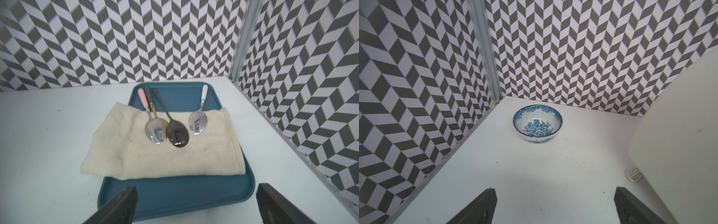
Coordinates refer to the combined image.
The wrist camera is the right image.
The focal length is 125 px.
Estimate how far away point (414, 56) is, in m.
0.23
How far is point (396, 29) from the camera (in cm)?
20.8
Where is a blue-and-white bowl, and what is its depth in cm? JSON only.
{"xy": [538, 123], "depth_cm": 36.7}
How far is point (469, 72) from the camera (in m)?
0.37
